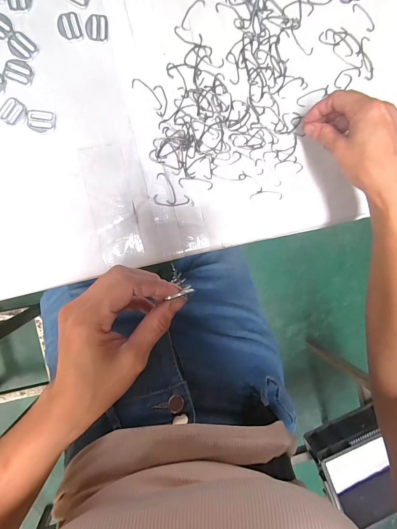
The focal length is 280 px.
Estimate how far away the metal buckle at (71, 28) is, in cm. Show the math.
Endpoints: (70, 12), (70, 40)
Actual size: about 3.0 cm
Apparent size = 40 - 12 = 28 px
Distance from the camera = focal length * actual size / apparent size = 280 * 3.0 / 28 = 30.0 cm
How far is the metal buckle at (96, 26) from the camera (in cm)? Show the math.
Endpoints: (96, 14), (96, 41)
Actual size: about 2.9 cm
Apparent size = 41 - 14 = 27 px
Distance from the camera = focal length * actual size / apparent size = 280 * 2.9 / 27 = 30.1 cm
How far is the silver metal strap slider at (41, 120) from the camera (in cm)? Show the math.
Endpoints: (26, 121), (56, 121)
Actual size: about 3.1 cm
Apparent size = 56 - 26 = 30 px
Distance from the camera = focal length * actual size / apparent size = 280 * 3.1 / 30 = 28.9 cm
